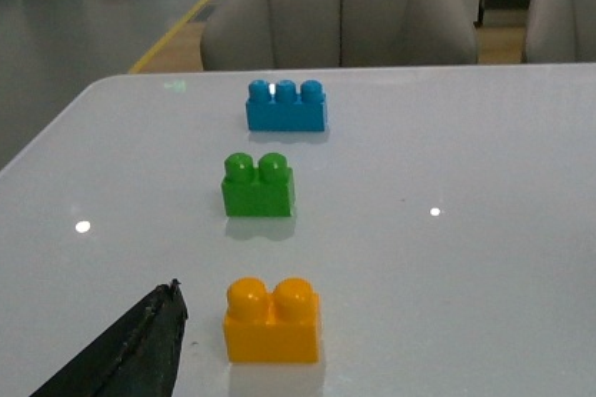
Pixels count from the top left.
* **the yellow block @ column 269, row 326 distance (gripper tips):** 301 mm
